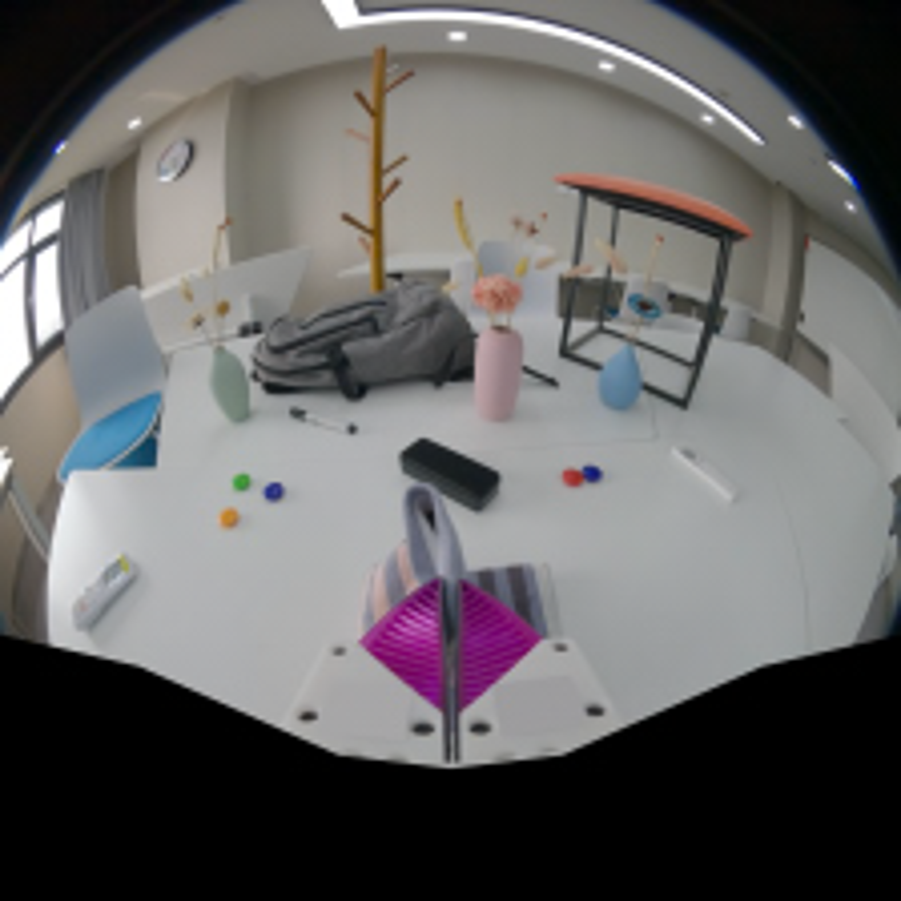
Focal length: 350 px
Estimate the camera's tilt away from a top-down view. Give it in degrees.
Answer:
52
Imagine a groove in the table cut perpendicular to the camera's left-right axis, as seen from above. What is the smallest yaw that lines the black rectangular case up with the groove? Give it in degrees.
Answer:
55
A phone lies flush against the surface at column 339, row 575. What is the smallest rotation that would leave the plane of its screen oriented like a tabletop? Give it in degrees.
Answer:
0
